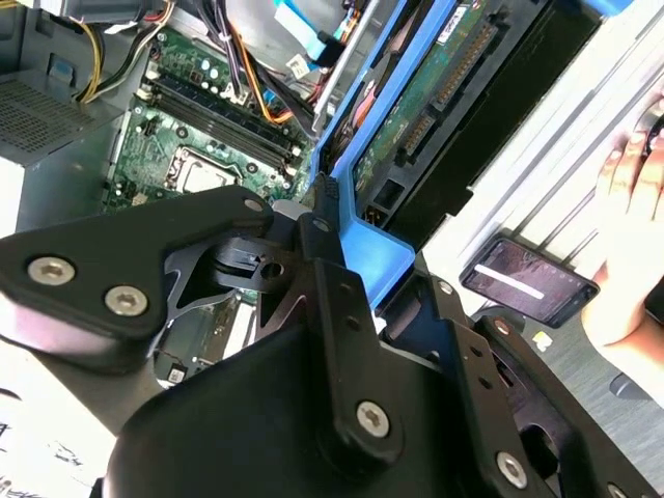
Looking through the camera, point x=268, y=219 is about 11 centimeters away.
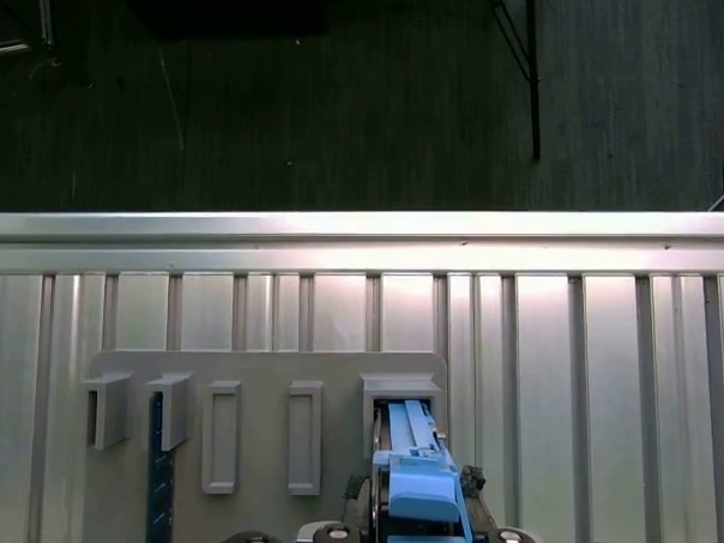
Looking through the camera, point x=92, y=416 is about 25 centimeters away.
